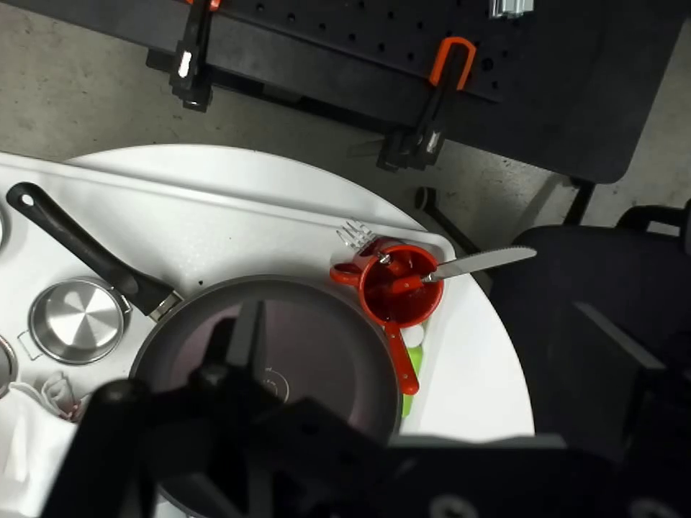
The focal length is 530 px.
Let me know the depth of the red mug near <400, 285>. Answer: Maybe 0.581 m.
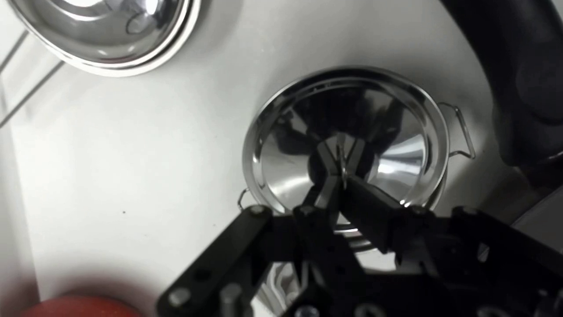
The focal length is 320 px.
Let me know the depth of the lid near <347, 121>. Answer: Maybe 0.183 m.
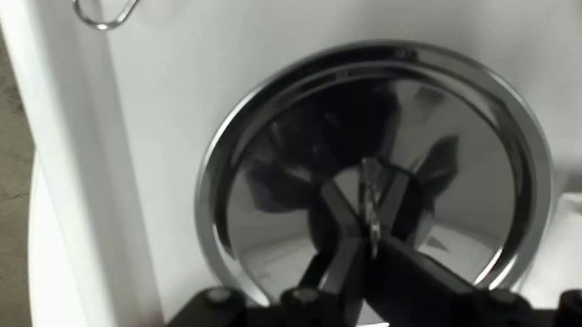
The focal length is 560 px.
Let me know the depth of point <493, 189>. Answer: Maybe 0.202 m.
